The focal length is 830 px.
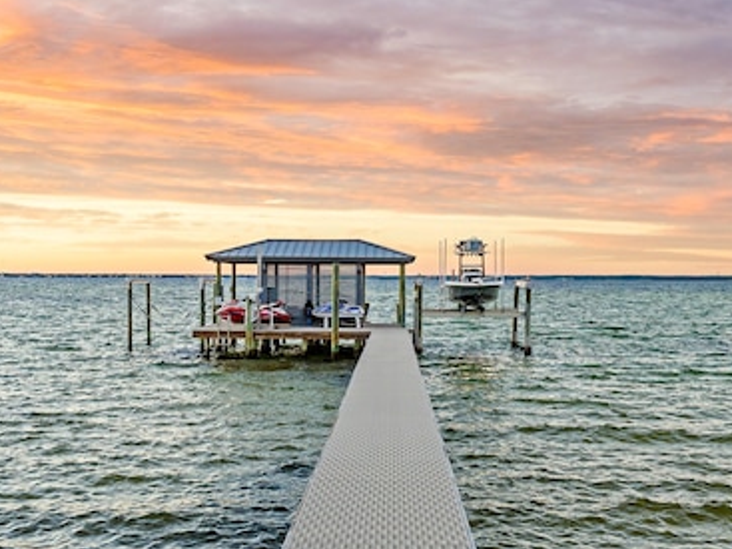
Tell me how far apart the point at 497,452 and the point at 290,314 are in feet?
53.4

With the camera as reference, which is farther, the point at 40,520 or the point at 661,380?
the point at 661,380

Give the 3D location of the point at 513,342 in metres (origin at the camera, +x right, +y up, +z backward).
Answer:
(6.63, -3.07, -37.37)

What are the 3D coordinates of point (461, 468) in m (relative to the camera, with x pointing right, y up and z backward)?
(1.75, -3.54, -15.17)

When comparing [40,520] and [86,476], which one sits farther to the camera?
[86,476]

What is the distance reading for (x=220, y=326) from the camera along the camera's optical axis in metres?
29.7

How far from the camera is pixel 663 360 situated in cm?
3442

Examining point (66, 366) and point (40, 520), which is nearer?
point (40, 520)

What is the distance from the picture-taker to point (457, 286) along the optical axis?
44.4 metres

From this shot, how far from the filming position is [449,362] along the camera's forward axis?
31855 millimetres

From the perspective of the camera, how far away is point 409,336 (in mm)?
31063

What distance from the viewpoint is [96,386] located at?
2603 cm

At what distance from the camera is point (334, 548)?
25.7 feet

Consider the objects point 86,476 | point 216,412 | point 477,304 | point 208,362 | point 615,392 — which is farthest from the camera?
point 477,304

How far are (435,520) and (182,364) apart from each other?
23335mm

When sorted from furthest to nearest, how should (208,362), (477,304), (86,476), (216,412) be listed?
(477,304), (208,362), (216,412), (86,476)

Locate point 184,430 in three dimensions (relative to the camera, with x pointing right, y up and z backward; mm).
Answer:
(-4056, -3488, -18631)

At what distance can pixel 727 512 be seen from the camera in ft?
41.3

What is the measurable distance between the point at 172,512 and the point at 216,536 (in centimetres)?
141

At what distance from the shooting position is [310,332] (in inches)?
1165

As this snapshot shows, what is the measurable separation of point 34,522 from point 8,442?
6257 millimetres

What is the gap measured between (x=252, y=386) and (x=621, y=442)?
37.6 feet

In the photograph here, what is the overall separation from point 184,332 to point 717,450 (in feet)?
117
